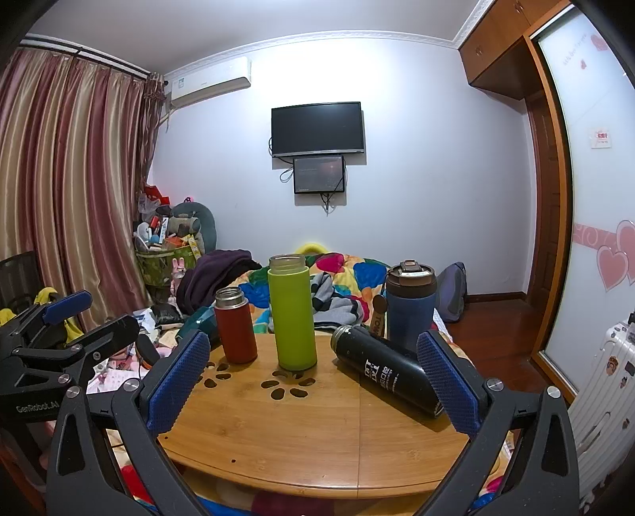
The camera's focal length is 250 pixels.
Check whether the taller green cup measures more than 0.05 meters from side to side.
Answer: Yes
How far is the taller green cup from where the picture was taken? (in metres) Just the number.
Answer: 0.338
